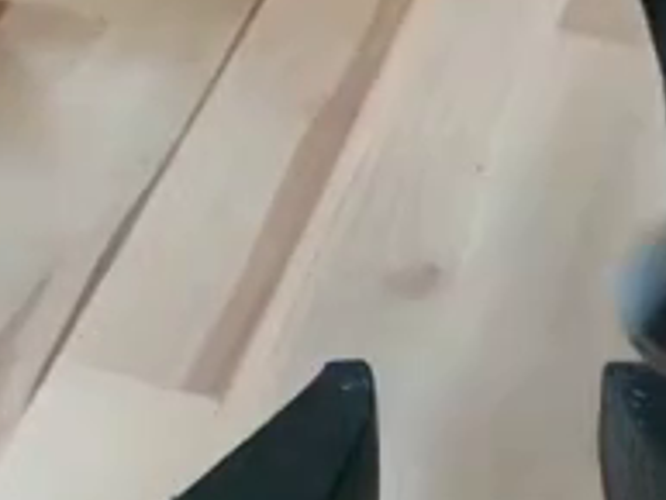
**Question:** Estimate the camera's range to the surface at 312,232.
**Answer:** about 28.1 centimetres

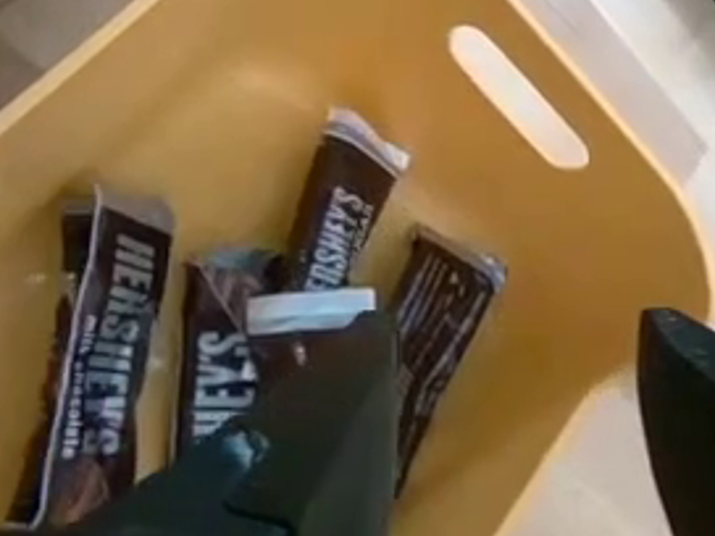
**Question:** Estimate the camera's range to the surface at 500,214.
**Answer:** about 24.2 centimetres

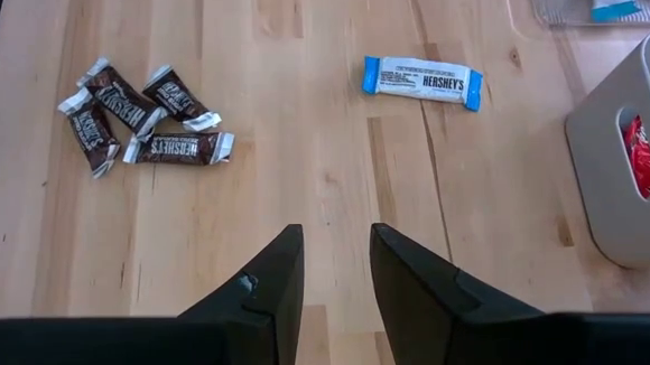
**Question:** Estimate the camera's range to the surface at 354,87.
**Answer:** about 29.5 centimetres

